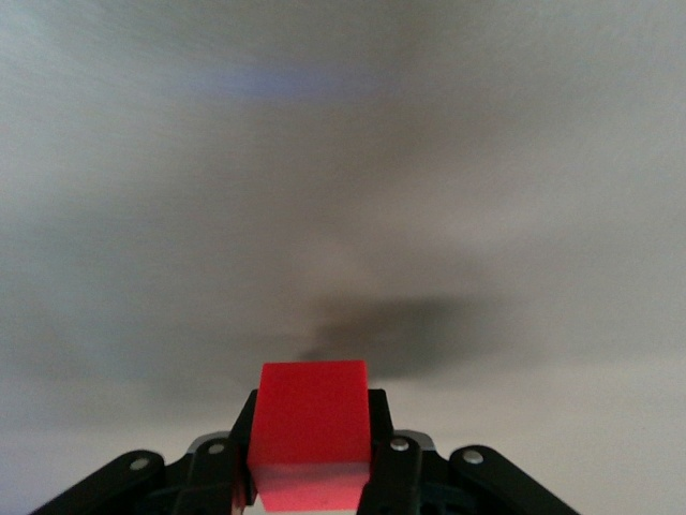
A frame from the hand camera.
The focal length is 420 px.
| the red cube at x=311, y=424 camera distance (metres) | 0.125 |
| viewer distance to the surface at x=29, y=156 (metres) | 0.125 |
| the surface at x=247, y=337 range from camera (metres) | 0.162 |
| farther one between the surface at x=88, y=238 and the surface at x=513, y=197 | surface at x=88, y=238 |
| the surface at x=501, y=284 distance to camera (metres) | 0.135 |
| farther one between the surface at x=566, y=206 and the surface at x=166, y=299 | surface at x=166, y=299 |
